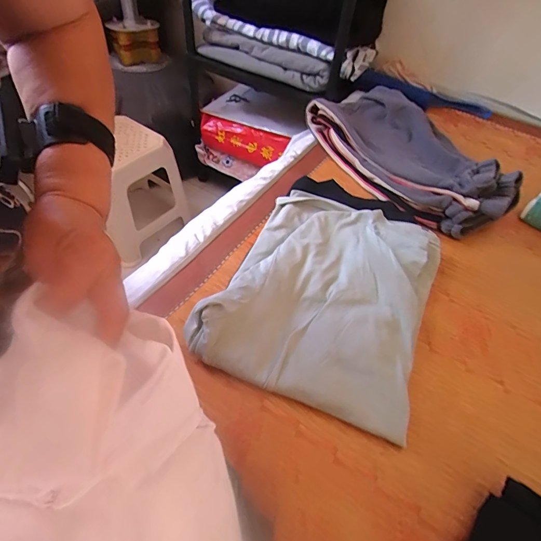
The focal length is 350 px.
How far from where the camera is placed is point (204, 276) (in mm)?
523

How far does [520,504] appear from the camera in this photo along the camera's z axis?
0.348 m

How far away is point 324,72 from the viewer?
2.968ft

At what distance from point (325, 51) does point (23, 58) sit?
2.519ft

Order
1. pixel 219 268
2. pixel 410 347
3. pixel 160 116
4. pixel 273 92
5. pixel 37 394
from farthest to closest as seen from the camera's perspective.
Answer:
pixel 160 116
pixel 273 92
pixel 219 268
pixel 410 347
pixel 37 394

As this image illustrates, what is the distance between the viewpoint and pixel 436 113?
2.889 ft

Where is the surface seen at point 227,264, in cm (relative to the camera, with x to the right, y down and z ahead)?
(-6.6, -1.0, 54.6)

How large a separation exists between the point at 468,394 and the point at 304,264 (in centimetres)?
26.5

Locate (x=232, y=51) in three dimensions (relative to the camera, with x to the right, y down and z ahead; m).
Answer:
(-0.110, -0.631, 1.016)

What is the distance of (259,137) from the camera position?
3.661 ft

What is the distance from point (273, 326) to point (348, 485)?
193 mm

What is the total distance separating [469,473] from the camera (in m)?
0.390

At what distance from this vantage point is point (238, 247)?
569mm

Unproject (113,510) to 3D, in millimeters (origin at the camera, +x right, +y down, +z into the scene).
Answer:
(-122, 187, 275)

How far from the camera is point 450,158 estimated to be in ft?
2.198

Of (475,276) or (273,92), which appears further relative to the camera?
(273,92)

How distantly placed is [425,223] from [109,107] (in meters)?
0.503

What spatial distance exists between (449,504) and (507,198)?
45.9 centimetres

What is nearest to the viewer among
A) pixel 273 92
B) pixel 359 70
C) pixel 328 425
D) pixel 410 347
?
pixel 328 425

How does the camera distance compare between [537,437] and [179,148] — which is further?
[179,148]

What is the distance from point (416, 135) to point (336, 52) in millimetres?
304

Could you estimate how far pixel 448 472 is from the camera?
389 mm

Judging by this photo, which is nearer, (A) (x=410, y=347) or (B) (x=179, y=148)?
(A) (x=410, y=347)
